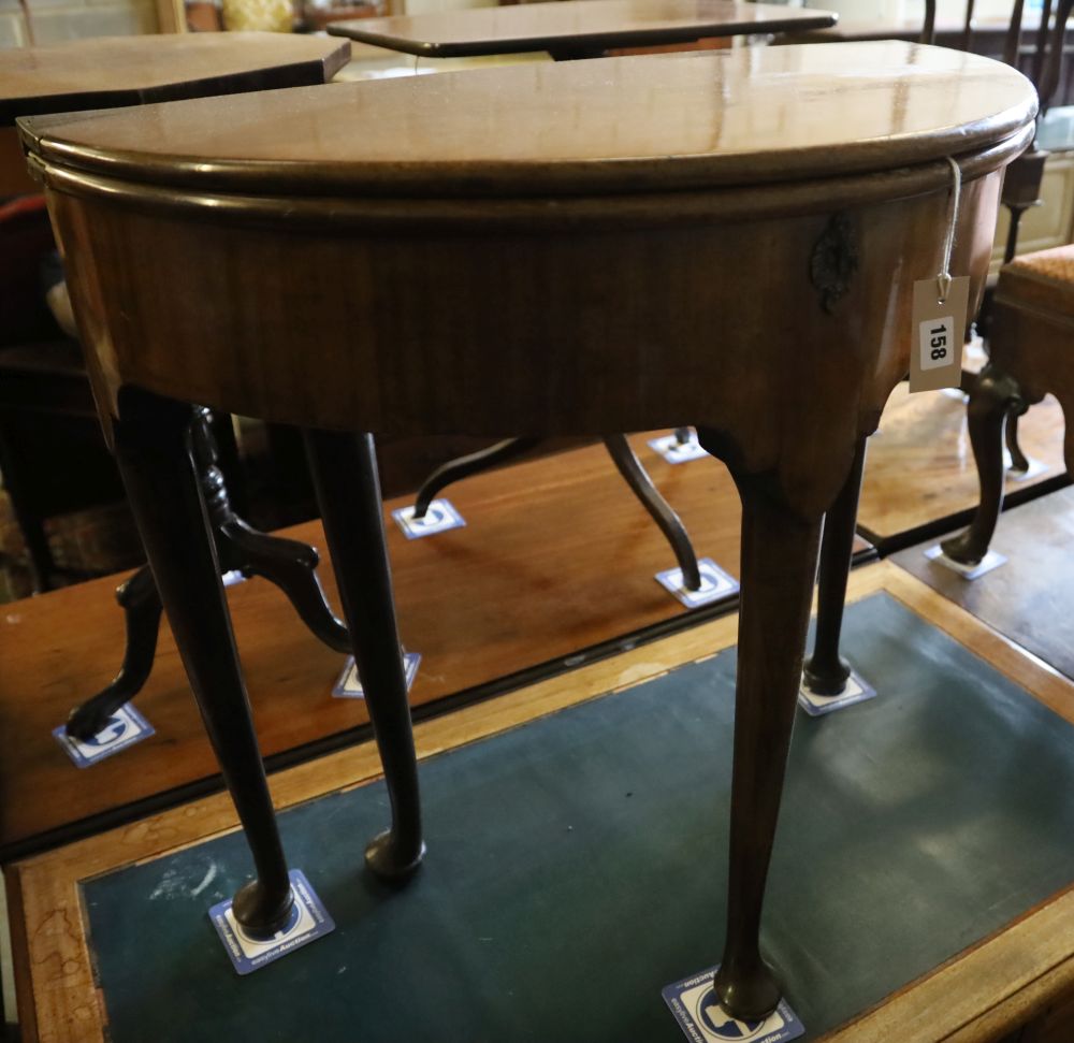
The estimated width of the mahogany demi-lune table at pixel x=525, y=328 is 0.72 m.
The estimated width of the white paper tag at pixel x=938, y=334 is 0.04 m.
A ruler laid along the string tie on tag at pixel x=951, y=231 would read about 0.11 m.
